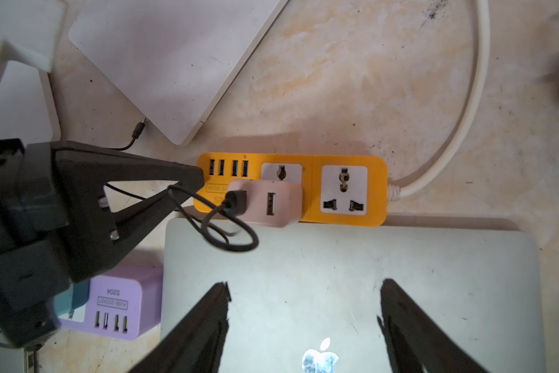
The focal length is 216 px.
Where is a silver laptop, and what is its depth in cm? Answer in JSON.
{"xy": [358, 255], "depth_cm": 17.1}
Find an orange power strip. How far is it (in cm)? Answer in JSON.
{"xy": [377, 188], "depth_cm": 15.7}
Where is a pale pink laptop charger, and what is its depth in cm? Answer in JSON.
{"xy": [268, 202], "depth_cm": 12.7}
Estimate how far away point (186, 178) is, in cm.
16.4
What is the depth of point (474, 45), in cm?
18.0
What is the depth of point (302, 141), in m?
0.203
